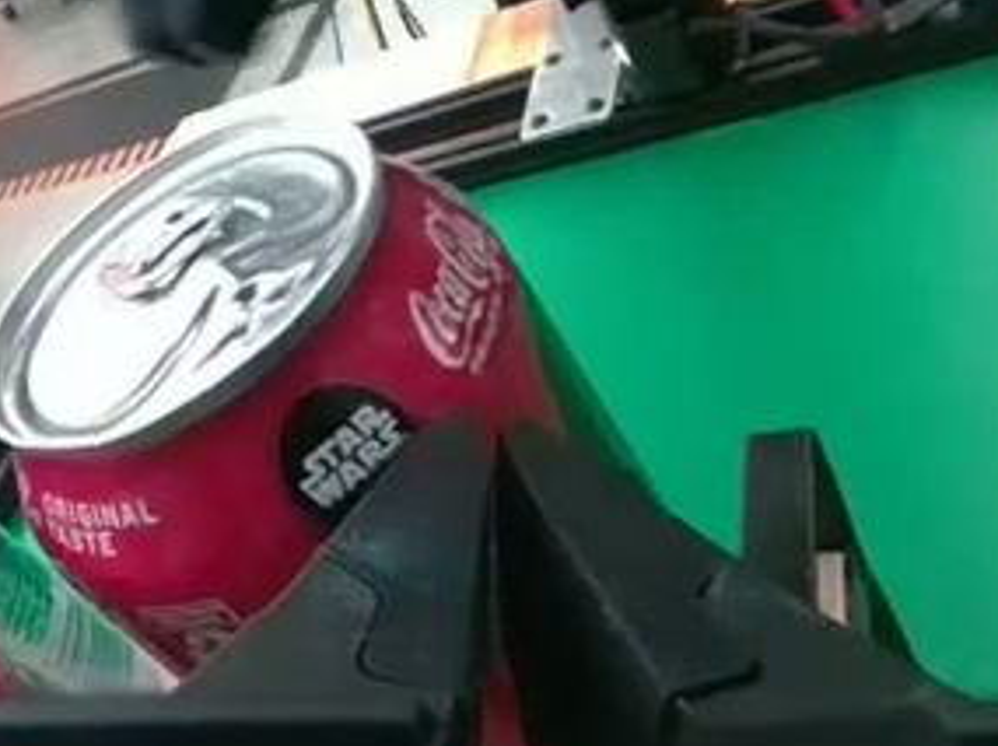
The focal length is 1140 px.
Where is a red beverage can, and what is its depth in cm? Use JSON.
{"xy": [271, 309], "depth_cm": 11.2}
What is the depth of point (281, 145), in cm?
13.3
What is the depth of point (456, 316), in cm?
11.7
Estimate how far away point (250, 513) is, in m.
0.110
